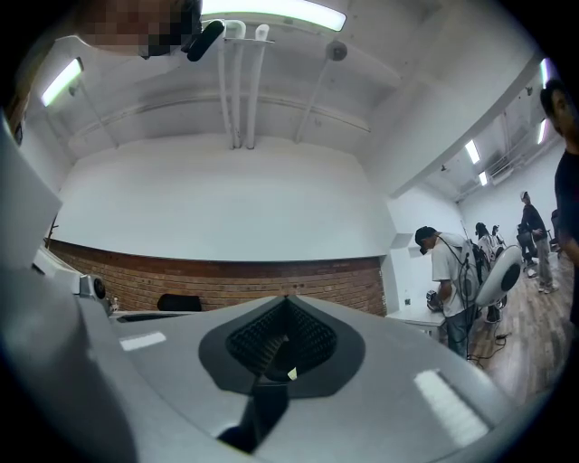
point (302,283) depth estimate (millimeters): 1273
camera-nearest of point (403,282) and point (398,313): point (398,313)
estimated depth of point (292,236) (millimeters): 1292
